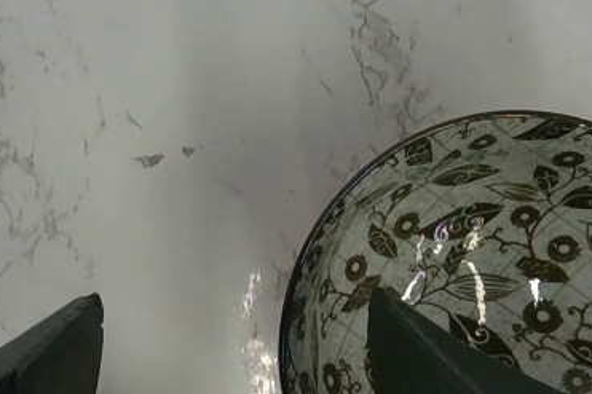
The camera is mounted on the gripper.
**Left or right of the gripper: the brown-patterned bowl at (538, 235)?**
Right for the brown-patterned bowl at (538, 235).

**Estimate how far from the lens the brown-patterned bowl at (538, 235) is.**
The brown-patterned bowl at (538, 235) sits about 7.5 in away.

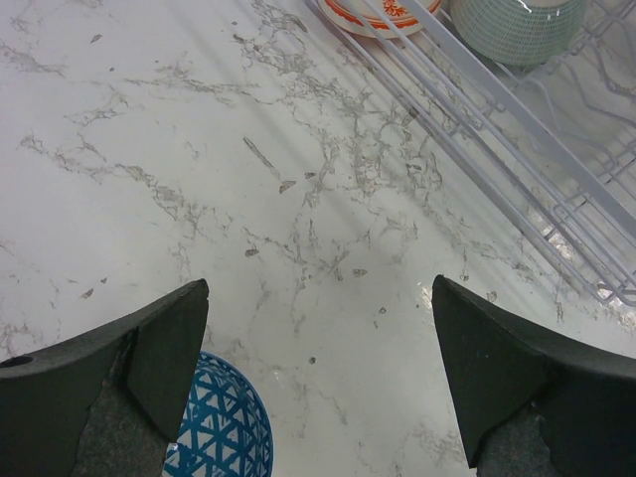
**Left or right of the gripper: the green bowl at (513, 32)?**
Right for the green bowl.

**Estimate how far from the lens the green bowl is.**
The green bowl sits about 12.0 in away.

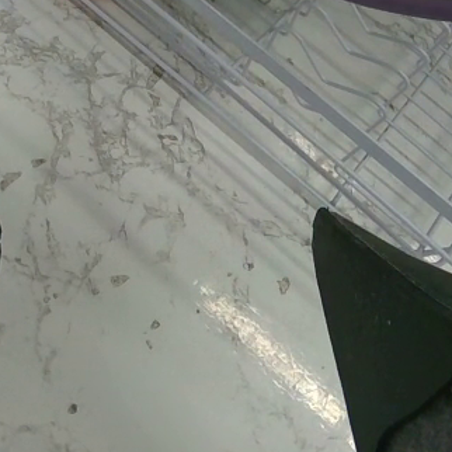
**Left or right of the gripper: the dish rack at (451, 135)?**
Right for the dish rack.

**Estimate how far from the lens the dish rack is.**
The dish rack sits about 16.5 in away.

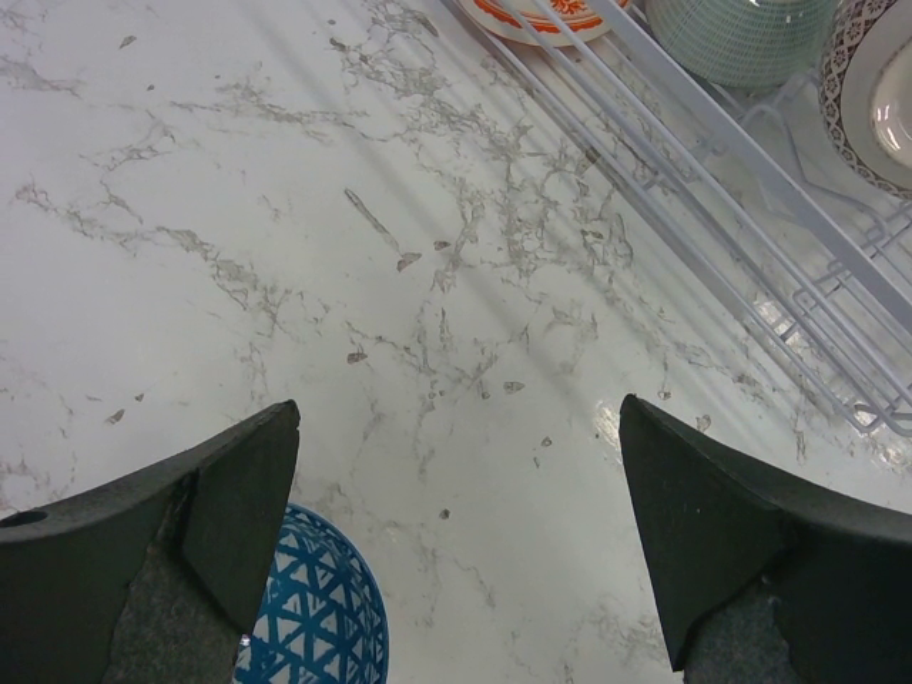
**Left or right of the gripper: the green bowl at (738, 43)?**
Right for the green bowl.

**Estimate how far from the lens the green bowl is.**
The green bowl sits about 11.9 in away.

